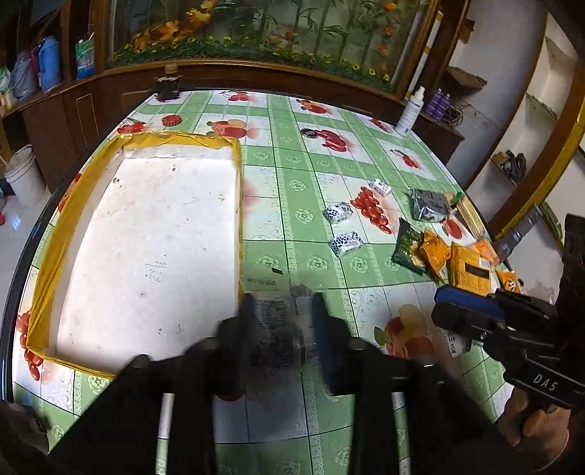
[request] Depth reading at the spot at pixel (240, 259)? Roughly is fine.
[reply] Close to 0.22 m.
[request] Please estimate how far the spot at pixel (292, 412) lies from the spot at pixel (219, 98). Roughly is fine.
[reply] ~0.60 m
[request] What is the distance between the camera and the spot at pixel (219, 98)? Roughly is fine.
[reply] Approximately 0.48 m.
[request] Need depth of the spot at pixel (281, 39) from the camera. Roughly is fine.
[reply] It's roughly 0.91 m from the lens.
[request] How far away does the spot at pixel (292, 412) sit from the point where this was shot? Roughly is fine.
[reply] I'd say 0.15 m.
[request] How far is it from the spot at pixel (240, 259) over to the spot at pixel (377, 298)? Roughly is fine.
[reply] I get 0.15 m.
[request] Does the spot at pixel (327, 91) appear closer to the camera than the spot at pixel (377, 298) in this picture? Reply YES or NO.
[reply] NO
